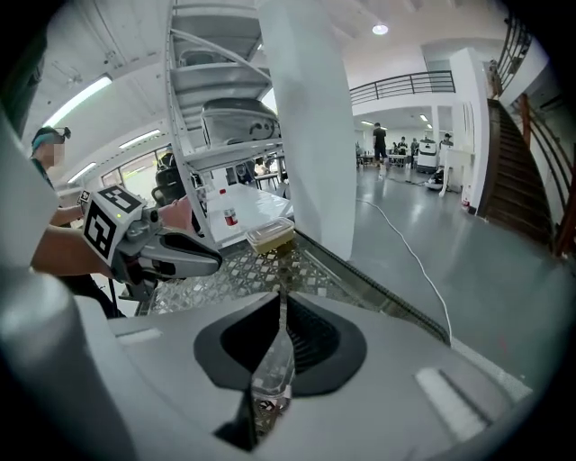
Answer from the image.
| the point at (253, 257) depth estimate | 450 mm |
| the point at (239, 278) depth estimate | 379 mm |
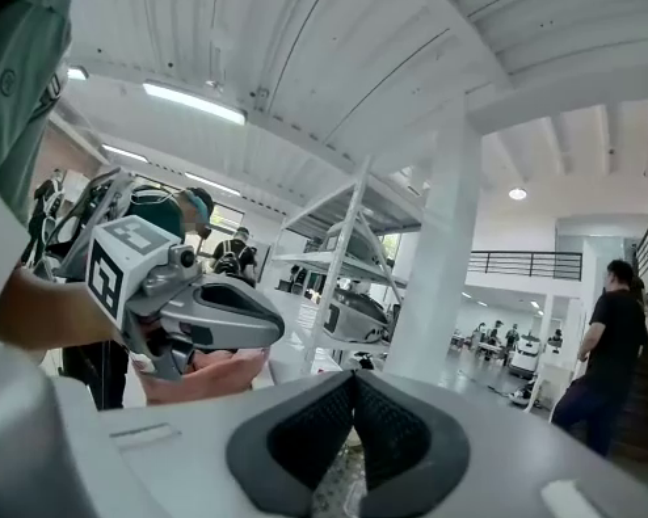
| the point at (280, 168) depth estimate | 3323 mm |
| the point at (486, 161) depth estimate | 4009 mm |
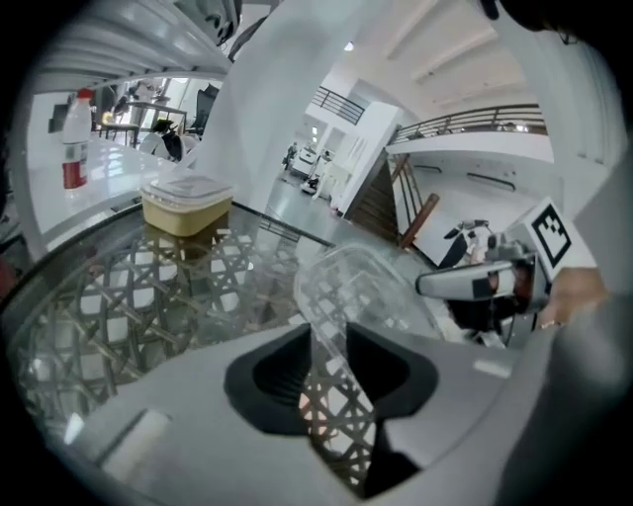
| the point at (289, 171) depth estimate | 5090 mm |
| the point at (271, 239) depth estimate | 283 mm |
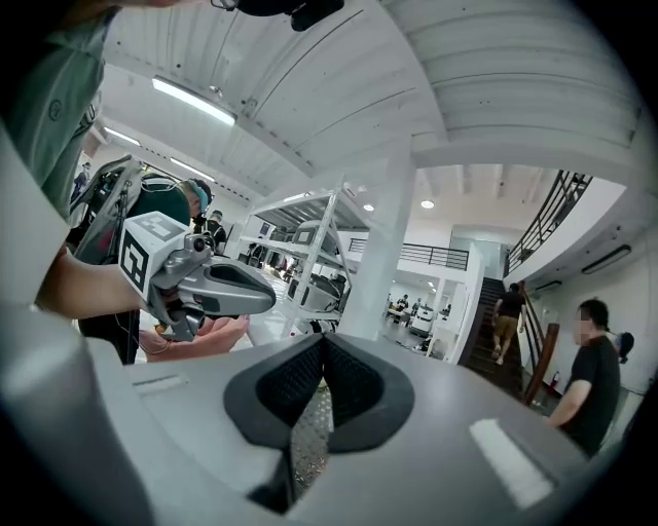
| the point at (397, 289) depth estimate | 7460 mm |
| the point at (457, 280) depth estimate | 4984 mm |
